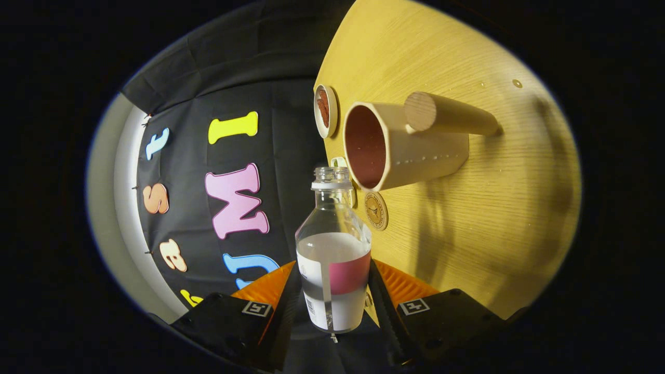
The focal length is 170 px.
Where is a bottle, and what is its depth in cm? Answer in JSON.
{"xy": [333, 234], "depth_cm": 10.9}
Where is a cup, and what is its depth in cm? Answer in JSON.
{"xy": [398, 156], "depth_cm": 8.7}
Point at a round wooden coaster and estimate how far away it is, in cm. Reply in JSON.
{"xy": [375, 204], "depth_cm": 31.4}
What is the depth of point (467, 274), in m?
0.124
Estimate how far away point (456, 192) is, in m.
0.140
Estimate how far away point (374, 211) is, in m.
0.319
